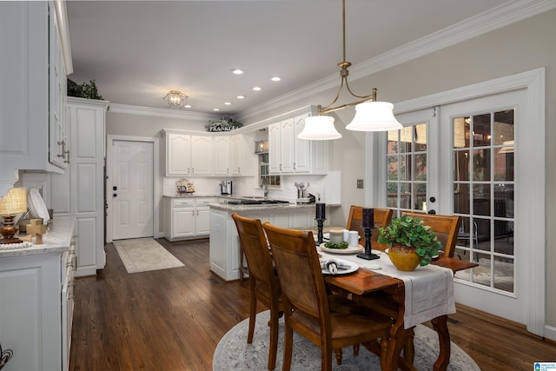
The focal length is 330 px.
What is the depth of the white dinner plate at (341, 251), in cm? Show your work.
Opposite edges: (318, 248), (363, 249)
Real size ≈ 31.2 cm
Size in pixels = √((363 − 318)² + (249 − 248)²) = 45 px
Depth = focal length × real size ÷ size in pixels = 330 × 31.2 ÷ 45 = 228.8 cm
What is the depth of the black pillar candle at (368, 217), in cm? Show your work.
Opposite edges: (367, 207), (367, 228)
Real size ≈ 13.2 cm
Size in pixels = 228 − 207 = 21 px
Depth = focal length × real size ÷ size in pixels = 330 × 13.2 ÷ 21 = 207.4 cm
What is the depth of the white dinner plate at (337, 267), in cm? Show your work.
Opposite edges: (321, 266), (358, 266)
Real size ≈ 21.5 cm
Size in pixels = 358 − 321 = 37 px
Depth = focal length × real size ÷ size in pixels = 330 × 21.5 ÷ 37 = 191.8 cm
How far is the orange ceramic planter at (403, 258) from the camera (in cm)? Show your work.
Opposite edges: (389, 258), (419, 258)
Real size ≈ 16.9 cm
Size in pixels = 419 − 389 = 30 px
Depth = focal length × real size ÷ size in pixels = 330 × 16.9 ÷ 30 = 185.9 cm
